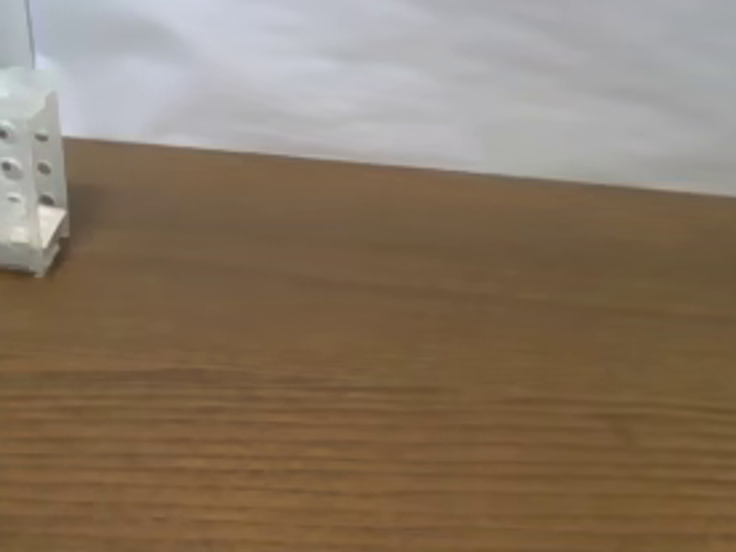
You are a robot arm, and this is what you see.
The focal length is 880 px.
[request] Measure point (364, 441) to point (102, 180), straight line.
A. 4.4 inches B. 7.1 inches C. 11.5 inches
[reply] C.
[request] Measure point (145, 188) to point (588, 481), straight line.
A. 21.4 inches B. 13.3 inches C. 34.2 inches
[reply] B.
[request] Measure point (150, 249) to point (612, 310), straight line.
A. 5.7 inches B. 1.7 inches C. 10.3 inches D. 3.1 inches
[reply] C.
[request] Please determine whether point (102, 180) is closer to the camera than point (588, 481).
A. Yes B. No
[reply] B.
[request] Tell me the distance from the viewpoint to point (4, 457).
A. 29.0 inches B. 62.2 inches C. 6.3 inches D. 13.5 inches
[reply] D.
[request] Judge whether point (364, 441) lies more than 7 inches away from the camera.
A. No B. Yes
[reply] B.
